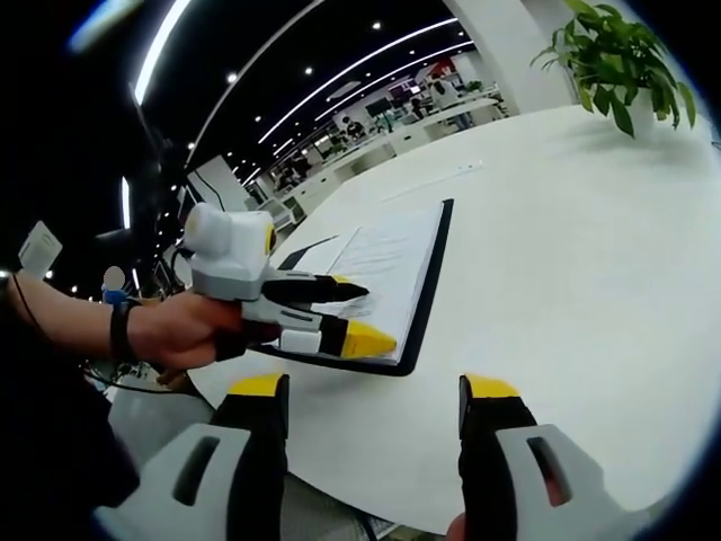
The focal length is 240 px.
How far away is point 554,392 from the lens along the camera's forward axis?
0.107 metres

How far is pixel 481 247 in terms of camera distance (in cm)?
25.9

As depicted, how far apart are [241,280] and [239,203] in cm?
488.8

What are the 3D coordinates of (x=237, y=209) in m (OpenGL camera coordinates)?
(-2.606, 1.323, -4.055)

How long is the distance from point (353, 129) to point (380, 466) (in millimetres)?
6246

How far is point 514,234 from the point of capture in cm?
24.2

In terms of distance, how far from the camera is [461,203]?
0.367 metres

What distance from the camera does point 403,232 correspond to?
1.224ft

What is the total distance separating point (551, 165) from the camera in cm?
30.3

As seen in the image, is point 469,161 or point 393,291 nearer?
point 393,291

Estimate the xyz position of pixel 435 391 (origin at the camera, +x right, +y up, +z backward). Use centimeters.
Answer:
(5.1, -8.9, -16.3)

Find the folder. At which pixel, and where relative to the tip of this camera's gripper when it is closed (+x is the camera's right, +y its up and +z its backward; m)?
[430,276], offset (0.067, 0.061, -0.143)

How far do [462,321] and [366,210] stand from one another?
46.4 centimetres

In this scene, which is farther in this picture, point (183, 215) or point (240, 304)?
point (183, 215)

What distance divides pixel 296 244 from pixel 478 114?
476.1 centimetres

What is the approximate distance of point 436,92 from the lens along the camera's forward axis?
3.282m

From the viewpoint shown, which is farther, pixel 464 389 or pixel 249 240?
pixel 249 240

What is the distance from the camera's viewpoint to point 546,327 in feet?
0.476
